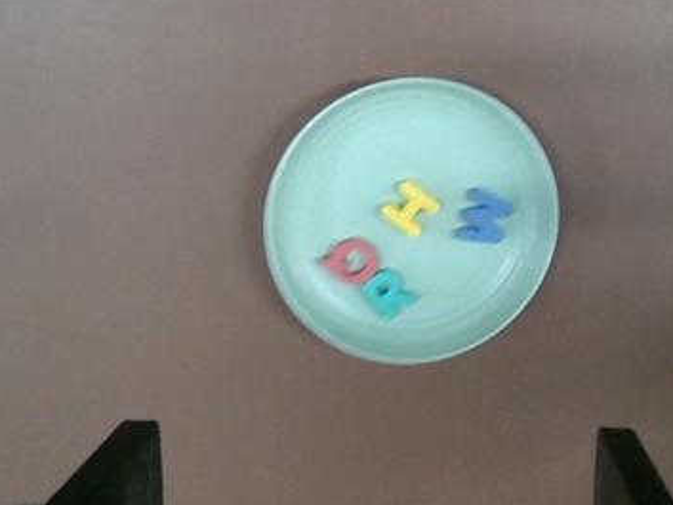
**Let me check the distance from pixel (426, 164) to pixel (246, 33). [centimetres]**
14.9 cm

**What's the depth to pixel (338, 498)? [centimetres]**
58.8 cm

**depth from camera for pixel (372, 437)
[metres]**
0.574 m

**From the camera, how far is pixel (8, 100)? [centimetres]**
49.1 cm

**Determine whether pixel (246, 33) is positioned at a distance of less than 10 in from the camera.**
no

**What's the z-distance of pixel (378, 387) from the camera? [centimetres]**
56.2 cm

